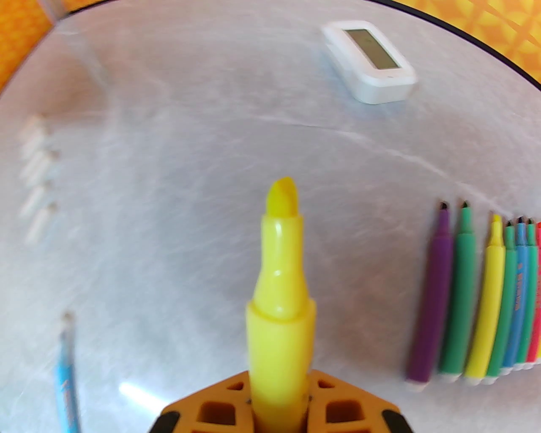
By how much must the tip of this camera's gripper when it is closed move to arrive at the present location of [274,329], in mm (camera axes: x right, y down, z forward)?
(-2, -30, -37)

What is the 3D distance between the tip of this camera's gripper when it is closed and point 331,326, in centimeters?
7.5

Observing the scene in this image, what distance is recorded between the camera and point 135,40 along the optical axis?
0.777 ft

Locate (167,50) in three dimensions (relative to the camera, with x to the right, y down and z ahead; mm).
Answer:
(-108, -185, 224)

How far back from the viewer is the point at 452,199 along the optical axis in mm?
172

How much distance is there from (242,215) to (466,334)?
0.16 metres

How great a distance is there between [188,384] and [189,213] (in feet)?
0.36

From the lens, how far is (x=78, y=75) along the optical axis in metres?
0.23

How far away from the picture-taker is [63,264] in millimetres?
175

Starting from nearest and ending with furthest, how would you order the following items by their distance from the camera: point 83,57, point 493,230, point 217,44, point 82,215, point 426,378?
point 426,378
point 493,230
point 82,215
point 217,44
point 83,57

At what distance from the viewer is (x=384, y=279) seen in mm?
162

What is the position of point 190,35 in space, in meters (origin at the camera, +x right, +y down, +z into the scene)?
(-0.087, -0.205, 0.228)

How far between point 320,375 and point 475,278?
0.483 ft

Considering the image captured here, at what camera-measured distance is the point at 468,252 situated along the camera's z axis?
151mm

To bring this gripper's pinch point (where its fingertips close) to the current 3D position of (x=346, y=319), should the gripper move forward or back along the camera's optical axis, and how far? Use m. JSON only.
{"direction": "forward", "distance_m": 0.068}

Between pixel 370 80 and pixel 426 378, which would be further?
pixel 370 80

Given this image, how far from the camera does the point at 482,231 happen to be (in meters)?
0.17

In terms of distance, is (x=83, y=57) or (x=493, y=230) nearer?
(x=493, y=230)

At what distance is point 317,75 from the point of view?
8.00 inches

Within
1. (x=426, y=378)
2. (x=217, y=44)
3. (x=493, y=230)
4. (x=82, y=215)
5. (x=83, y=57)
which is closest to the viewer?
(x=426, y=378)

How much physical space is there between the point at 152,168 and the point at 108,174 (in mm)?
42

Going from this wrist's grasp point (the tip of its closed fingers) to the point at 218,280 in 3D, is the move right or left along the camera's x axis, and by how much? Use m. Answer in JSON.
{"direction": "left", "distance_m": 0.035}

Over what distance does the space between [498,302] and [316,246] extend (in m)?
0.14

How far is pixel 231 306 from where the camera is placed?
0.16 metres

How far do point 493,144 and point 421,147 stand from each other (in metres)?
0.09

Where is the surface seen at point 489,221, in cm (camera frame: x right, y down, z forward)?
(16.3, -0.9, 16.7)

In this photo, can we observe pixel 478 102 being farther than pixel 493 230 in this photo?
Yes
